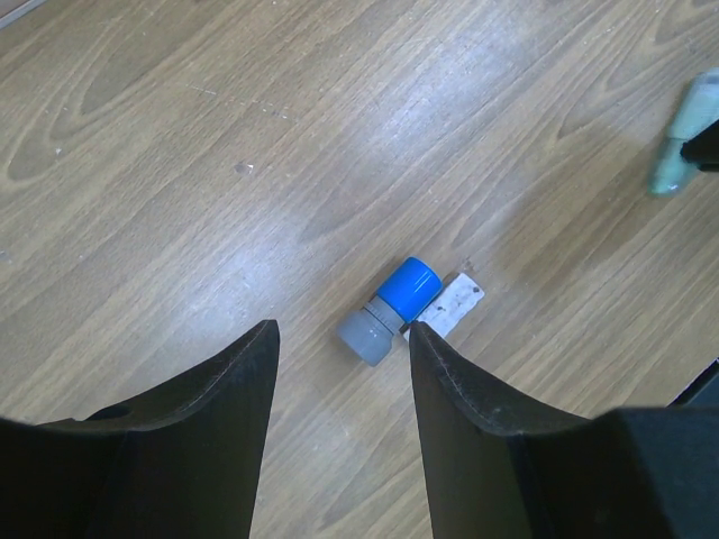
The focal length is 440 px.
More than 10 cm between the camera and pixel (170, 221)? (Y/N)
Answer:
Y
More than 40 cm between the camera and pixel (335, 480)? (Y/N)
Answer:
N
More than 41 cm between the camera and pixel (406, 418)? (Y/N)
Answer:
N
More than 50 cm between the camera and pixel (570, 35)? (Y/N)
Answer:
N
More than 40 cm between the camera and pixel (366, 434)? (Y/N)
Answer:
N
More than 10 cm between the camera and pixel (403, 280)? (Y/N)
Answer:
Y
